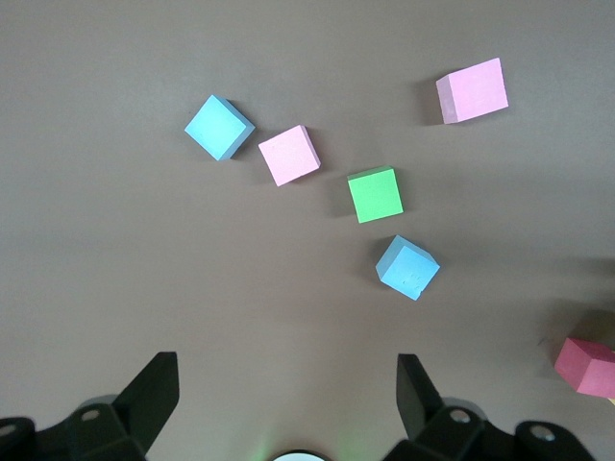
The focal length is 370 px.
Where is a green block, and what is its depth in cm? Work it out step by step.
Location: (375, 191)
Edge pixels: (369, 170), (381, 217)
Apparent span = sqrt((381 - 369)^2 + (217 - 170)^2) = 49 px
Actual span ≈ 6.4 cm
Distance = focal length * actual span / apparent span = 370 * 6.4 / 49 = 48.3 cm
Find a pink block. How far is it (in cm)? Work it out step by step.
Location: (473, 91)
Edge pixels: (465, 69), (479, 115)
Apparent span = sqrt((479 - 465)^2 + (115 - 69)^2) = 48 px
Actual span ≈ 5.8 cm
Distance = focal length * actual span / apparent span = 370 * 5.8 / 48 = 44.7 cm
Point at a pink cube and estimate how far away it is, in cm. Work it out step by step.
Location: (586, 362)
Edge pixels: (582, 393), (592, 342)
Apparent span = sqrt((592 - 582)^2 + (393 - 342)^2) = 52 px
Actual span ≈ 8.0 cm
Distance = focal length * actual span / apparent span = 370 * 8.0 / 52 = 56.9 cm
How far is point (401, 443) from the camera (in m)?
0.087
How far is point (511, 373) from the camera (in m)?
0.616
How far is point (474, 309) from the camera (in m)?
0.591
